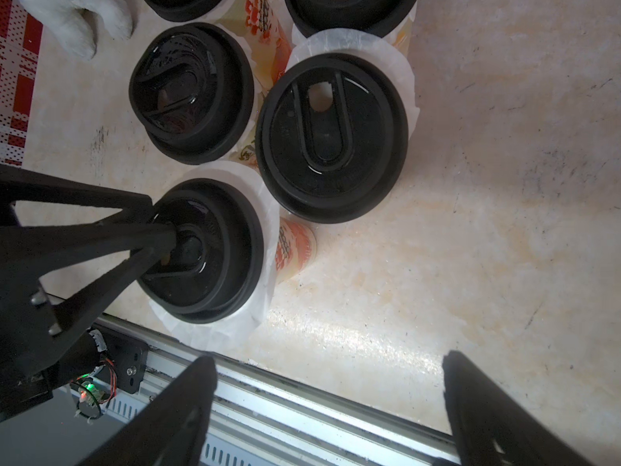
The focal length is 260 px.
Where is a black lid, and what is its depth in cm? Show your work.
Pixel: (192, 79)
Opposite edges: (143, 124), (248, 60)
Size in the image = sqrt((248 - 143)^2 + (124 - 60)^2) = 123 px
Physical size ≈ 8.2 cm
Distance = focal length * physical size / size in the image = 260 * 8.2 / 123 = 17.3 cm
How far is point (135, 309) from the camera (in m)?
0.411
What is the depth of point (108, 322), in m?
0.418
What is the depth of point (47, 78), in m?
0.485
